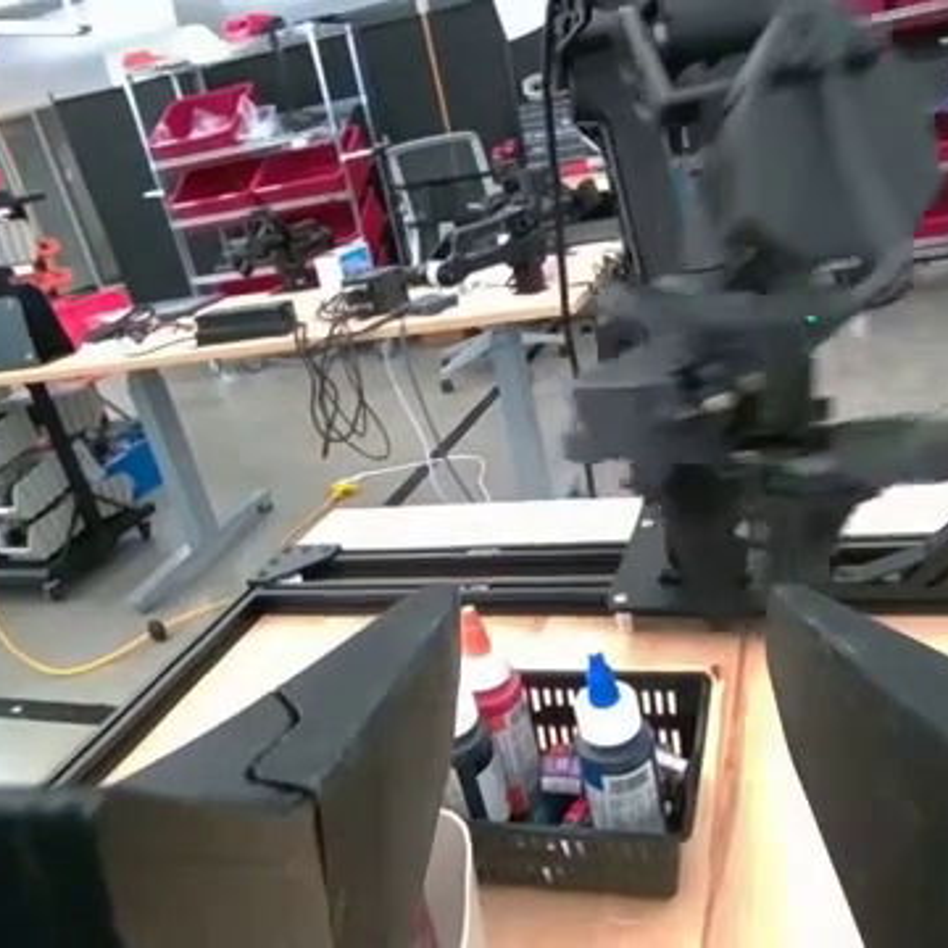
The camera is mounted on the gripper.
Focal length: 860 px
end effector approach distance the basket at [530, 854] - 21.0 centimeters
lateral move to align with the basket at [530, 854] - Left by 1.6 centimeters
